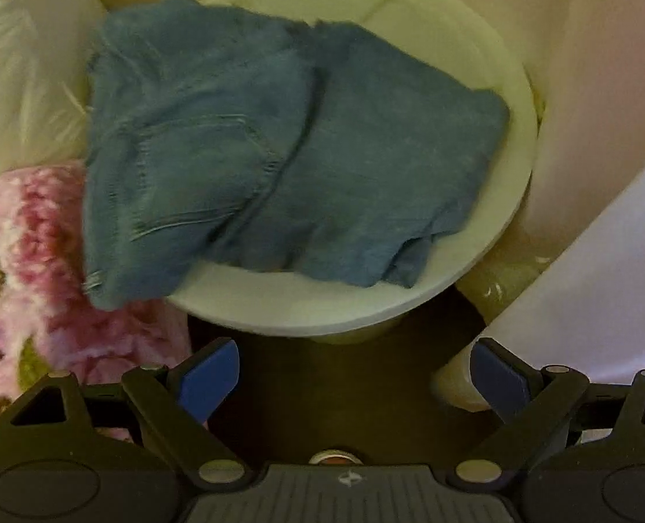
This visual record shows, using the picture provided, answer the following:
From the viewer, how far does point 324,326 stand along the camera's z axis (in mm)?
329

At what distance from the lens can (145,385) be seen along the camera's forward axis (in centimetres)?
8.4

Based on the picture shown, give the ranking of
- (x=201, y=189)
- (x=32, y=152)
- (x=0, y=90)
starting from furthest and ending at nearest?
(x=32, y=152) → (x=0, y=90) → (x=201, y=189)

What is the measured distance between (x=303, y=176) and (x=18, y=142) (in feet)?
1.305

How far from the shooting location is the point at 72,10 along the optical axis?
447mm

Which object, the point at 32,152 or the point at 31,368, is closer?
the point at 31,368

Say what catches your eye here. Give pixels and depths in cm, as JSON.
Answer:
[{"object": "pink flowery blanket", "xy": [7, 260], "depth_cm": 41.0}, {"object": "worktop", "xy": [506, 156], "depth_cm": 35.7}]

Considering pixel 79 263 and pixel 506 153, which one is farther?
pixel 79 263

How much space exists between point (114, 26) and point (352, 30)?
266mm

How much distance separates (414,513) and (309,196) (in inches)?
12.33

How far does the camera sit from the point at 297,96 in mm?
368

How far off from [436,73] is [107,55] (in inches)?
14.02

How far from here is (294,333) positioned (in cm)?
33.7

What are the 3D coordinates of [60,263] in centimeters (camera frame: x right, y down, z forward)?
(-30.2, 0.4, 43.2)

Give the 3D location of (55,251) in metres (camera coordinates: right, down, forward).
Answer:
(-0.309, -0.009, 0.432)

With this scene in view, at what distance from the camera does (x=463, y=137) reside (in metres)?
0.349

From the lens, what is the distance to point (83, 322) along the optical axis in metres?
0.419

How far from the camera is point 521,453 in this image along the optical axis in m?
0.060
